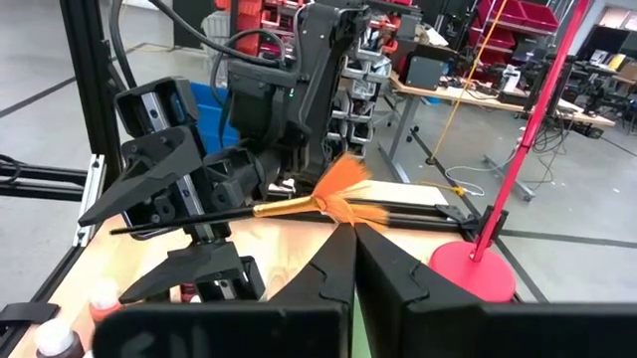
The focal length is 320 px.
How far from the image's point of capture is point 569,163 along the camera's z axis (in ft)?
11.682

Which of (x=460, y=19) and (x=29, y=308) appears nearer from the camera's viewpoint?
(x=29, y=308)

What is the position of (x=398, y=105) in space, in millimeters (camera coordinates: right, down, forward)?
(886, -846, 3614)

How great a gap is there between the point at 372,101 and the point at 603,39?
13.141ft

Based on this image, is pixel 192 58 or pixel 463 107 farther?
pixel 463 107

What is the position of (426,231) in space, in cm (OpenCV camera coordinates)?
(23.4, 11.0, 70.5)

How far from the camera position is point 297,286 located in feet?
0.208

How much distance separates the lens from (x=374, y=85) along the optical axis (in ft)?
6.893

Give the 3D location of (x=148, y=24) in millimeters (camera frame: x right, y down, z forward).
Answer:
(-2408, -2212, 4497)

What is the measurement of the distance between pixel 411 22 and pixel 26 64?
11.262 feet

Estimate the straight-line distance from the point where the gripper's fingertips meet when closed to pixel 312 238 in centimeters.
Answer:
52.1

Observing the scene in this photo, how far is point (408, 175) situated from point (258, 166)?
98.56 inches

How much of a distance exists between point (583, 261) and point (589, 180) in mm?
1613

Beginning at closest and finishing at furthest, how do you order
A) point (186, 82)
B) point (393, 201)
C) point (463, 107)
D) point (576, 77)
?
point (186, 82) < point (393, 201) < point (576, 77) < point (463, 107)

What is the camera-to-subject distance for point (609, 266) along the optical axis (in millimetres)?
2135

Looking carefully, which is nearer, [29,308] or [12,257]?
[29,308]

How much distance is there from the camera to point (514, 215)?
2443mm

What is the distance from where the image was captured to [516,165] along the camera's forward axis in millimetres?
460

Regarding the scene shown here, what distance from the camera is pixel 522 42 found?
4254mm

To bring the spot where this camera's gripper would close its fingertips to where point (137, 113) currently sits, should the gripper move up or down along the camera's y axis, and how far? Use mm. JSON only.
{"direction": "up", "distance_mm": 67}

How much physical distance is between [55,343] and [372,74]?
6.509 ft

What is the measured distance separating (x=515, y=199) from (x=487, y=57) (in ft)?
8.298

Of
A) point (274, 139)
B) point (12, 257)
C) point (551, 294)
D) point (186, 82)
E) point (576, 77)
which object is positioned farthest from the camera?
point (576, 77)

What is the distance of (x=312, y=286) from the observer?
0.063 meters

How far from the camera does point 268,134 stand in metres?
0.304

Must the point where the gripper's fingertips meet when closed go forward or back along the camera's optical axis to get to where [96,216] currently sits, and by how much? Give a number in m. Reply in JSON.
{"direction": "forward", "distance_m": 0.054}

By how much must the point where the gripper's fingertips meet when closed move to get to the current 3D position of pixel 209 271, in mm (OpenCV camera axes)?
(-84, 42, 105)
